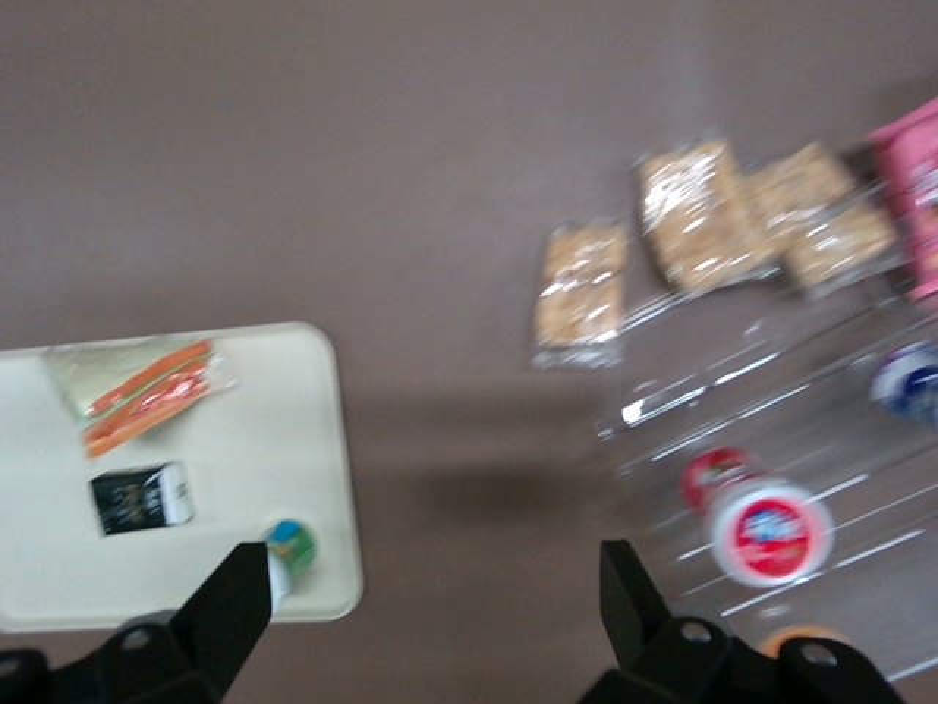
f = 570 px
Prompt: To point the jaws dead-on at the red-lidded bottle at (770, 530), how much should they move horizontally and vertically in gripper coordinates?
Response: Shift 163 mm right and 57 mm down.

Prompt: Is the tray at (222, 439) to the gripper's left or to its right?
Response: Left, as far as I can tell.

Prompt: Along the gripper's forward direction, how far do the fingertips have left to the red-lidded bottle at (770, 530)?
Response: 133 mm ahead.

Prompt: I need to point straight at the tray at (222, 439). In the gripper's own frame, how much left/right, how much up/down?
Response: The gripper should go 219 mm left and 68 mm down.

